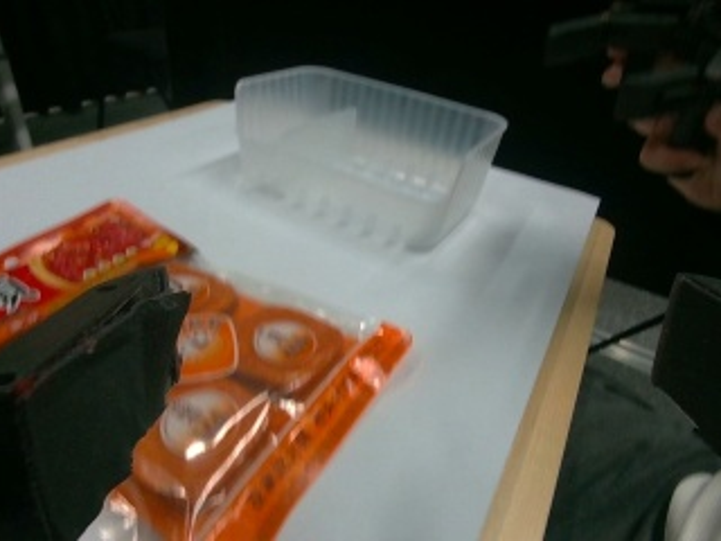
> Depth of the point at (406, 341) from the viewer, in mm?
305 millimetres
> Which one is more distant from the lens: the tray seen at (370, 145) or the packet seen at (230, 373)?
the tray
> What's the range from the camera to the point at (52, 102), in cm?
218.3 centimetres
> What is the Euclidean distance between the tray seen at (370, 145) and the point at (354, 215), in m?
0.139 metres
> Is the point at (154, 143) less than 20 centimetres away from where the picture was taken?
no
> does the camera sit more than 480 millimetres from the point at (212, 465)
no
